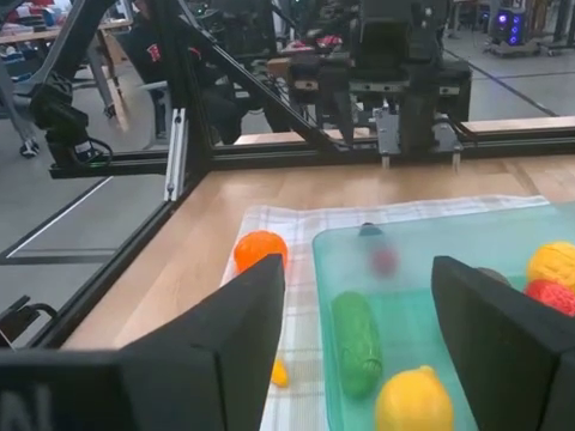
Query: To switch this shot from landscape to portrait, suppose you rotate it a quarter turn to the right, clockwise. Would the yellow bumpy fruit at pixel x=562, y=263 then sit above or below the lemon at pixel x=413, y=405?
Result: below
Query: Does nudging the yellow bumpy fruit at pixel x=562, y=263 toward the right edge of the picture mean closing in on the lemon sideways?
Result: no
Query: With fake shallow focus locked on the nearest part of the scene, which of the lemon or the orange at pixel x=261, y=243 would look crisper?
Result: the lemon
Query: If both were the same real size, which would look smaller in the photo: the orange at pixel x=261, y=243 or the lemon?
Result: the orange
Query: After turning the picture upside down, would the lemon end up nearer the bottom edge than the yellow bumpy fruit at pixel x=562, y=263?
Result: no
